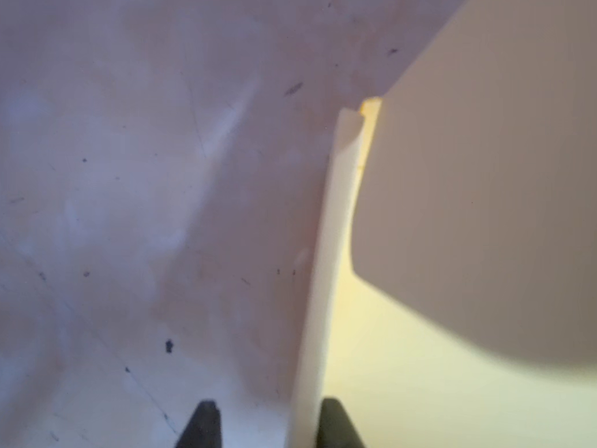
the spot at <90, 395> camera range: 137 mm.
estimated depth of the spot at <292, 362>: 138 mm.
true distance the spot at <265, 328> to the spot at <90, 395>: 67 mm.
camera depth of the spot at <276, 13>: 123 mm.
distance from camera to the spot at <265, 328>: 136 mm.
